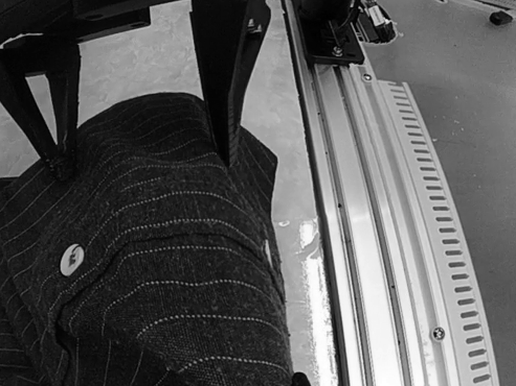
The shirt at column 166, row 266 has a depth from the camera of 102 mm.
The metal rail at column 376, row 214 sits 299 mm from the camera.
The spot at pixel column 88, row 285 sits 111 mm from the camera.
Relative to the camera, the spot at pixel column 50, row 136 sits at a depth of 163 mm.
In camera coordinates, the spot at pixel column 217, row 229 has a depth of 113 mm.
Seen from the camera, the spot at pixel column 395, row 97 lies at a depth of 377 mm.
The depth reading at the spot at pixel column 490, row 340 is 239 mm.
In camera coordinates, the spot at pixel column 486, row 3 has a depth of 592 mm.
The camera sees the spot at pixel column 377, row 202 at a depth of 303 mm.
